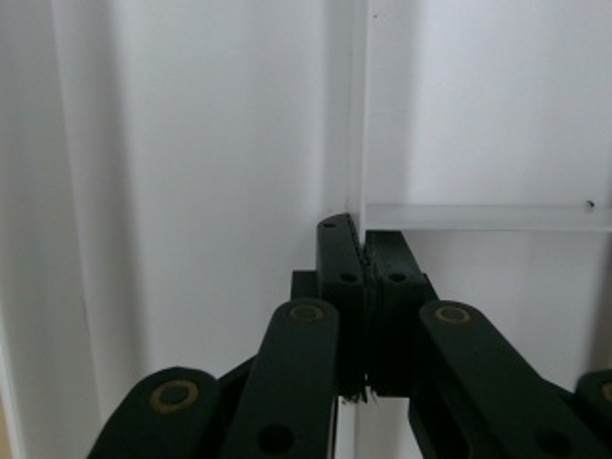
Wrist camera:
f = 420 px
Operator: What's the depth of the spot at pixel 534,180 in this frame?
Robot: Looks like 16.4 cm.
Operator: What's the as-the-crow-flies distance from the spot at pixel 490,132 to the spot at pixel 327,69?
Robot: I get 6.9 cm.
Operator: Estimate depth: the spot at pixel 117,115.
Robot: About 16.7 cm from the camera.
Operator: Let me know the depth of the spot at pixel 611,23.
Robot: 15.0 cm or so.
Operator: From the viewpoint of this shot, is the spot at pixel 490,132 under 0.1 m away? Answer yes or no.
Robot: no
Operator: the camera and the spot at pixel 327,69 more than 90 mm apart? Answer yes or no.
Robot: yes
